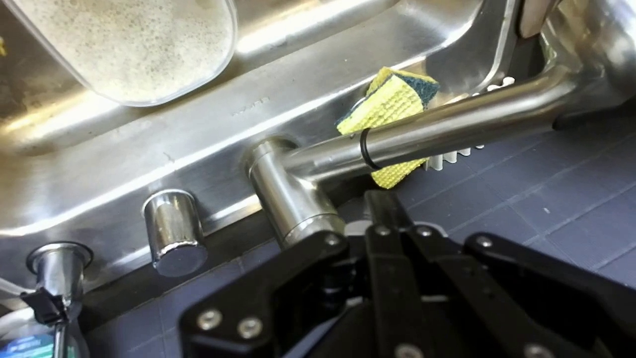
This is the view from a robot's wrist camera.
Query: How far does the camera sit from the spout at (462, 124) in m? Round it. Return JSON.
Result: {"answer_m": 0.20}
Query: How far does the camera sit from the yellow sponge at (390, 104) in m? Round it. Return JSON.
Result: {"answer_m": 0.31}
Query: How far does the camera sit from the point at (25, 306) in m? Round it. Return JSON.
Result: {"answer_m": 0.35}
Query: How far does the camera sit from the point at (146, 26) in m? Round it. Return JSON.
Result: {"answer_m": 0.31}
Query: How far does the camera sit from the cloudy tub at (134, 44) in m? Round it. Return JSON.
Result: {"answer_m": 0.31}
Query: How far does the camera sit from the point at (568, 214) in m? Round it. Return JSON.
Result: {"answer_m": 0.38}
Query: Distance of the sink at (298, 102) from the lens in m? Round it. Return JSON.
Result: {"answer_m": 0.33}
Query: How much is the distance from the short steel stub at (174, 229) to the cloudy tub at (134, 44) in m? Round it. Return JSON.
Result: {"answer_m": 0.16}
